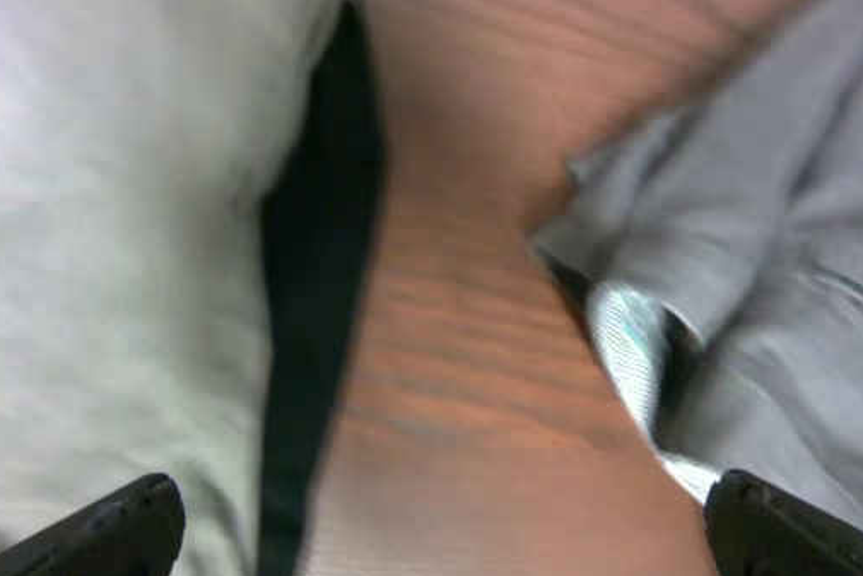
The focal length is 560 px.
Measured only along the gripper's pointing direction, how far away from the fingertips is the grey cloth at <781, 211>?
15.9 cm
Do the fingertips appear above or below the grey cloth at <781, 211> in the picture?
below
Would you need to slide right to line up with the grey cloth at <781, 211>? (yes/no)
yes
